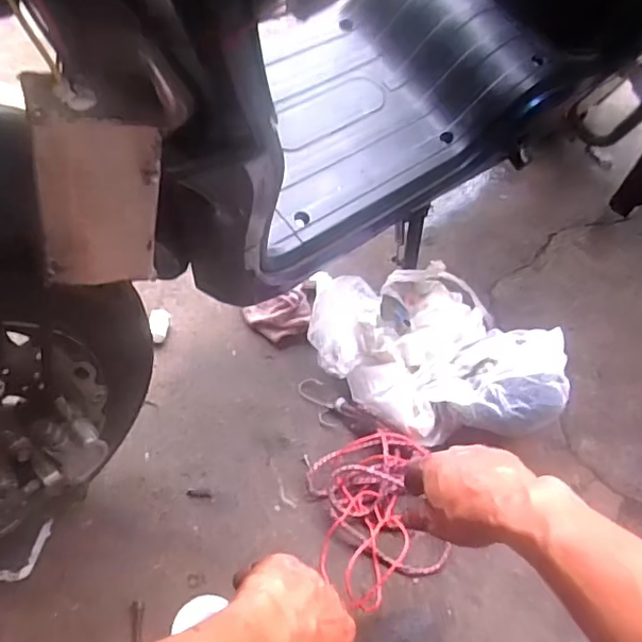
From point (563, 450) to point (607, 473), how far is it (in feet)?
0.179

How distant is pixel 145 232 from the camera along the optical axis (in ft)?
0.967

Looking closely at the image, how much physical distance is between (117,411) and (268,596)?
282mm

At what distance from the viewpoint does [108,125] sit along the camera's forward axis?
0.244 m

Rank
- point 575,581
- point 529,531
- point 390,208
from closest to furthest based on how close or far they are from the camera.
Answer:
point 575,581, point 529,531, point 390,208

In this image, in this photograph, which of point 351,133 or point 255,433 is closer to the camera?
point 351,133

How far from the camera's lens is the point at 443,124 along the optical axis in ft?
2.238

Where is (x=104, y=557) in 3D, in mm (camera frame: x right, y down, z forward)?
(-217, 238, 621)

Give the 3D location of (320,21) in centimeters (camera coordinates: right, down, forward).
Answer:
(-0.1, -34.1, 70.5)

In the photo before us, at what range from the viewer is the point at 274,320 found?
83.0 cm

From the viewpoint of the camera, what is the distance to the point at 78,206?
0.878ft

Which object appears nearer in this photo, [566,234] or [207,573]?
[207,573]

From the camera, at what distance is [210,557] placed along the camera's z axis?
63.1 centimetres

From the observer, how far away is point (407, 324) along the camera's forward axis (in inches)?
29.66

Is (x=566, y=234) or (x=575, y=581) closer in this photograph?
(x=575, y=581)

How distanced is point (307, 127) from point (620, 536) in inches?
18.63

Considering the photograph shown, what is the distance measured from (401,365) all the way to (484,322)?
157mm

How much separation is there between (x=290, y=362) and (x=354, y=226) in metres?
0.256

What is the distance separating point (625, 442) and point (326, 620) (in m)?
0.519

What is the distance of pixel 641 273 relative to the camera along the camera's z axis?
95.9cm

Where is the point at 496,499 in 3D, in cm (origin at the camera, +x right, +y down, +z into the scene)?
(11.6, 11.8, 41.0)

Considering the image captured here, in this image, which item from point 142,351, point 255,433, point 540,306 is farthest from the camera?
point 540,306

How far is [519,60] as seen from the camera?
2.181ft
